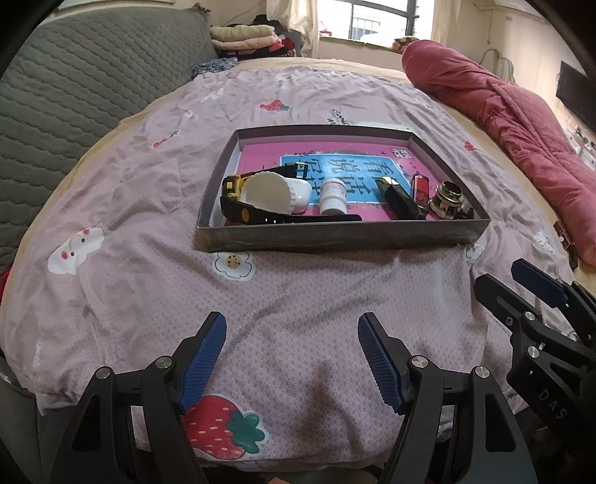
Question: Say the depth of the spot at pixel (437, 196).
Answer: Approx. 0.224 m

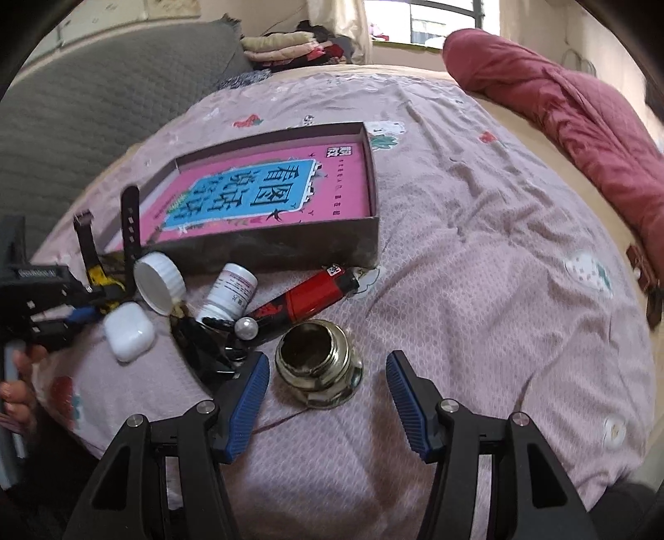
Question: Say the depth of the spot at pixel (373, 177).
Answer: Approx. 0.185 m

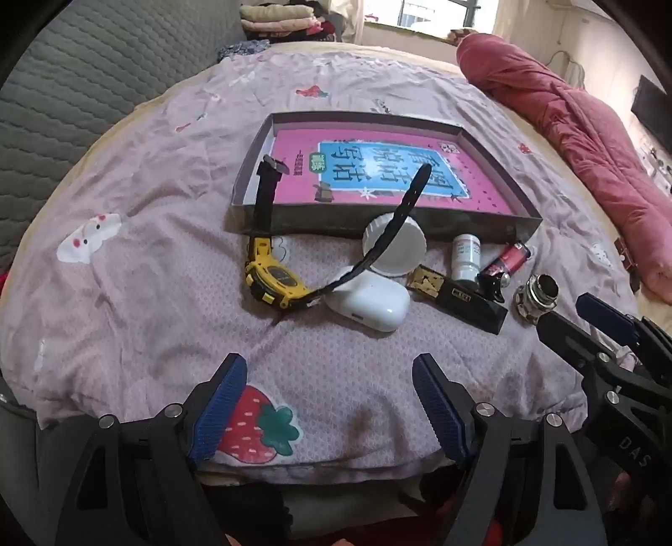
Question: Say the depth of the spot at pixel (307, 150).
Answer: Approx. 0.292 m

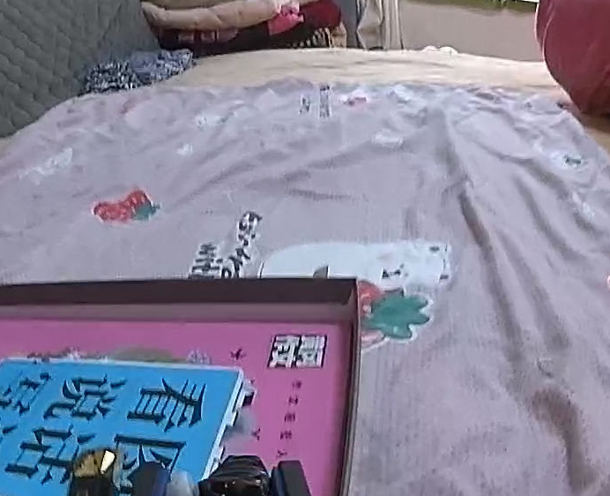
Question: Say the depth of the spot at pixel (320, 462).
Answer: Approx. 0.226 m

